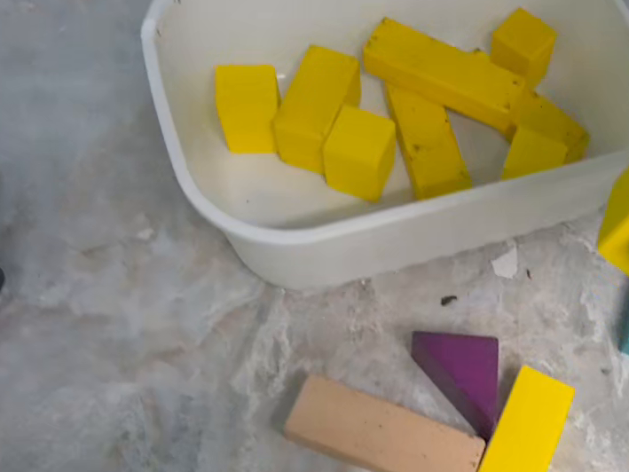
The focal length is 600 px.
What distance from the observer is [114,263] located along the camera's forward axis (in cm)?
35.0

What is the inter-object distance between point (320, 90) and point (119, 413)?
18.3 cm

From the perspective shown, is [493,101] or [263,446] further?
[493,101]

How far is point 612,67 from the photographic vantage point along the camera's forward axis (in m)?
0.339

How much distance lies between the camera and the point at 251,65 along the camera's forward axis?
1.265ft

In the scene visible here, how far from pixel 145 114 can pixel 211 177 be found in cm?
7.7

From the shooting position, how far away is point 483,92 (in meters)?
0.348

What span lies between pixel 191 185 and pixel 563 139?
206 millimetres

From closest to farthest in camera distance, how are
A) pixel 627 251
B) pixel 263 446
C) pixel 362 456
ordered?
pixel 627 251 → pixel 362 456 → pixel 263 446

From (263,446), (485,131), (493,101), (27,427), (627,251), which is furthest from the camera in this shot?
(485,131)

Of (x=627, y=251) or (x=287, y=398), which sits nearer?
(x=627, y=251)

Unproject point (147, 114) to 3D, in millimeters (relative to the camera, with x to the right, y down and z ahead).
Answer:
(-85, -59, 399)

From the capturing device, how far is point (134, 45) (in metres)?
0.427

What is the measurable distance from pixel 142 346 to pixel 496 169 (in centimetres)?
20.8

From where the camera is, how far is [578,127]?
351 mm

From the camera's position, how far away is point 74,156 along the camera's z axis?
387mm

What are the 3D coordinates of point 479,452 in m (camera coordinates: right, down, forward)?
(0.073, 0.093, 0.258)

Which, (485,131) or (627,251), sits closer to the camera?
(627,251)

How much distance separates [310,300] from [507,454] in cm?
12.8

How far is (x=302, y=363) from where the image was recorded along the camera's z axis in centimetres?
30.9

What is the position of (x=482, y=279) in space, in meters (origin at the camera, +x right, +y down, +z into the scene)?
(0.091, 0.021, 0.323)

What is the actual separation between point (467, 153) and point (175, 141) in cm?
15.8

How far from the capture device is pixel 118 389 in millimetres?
314
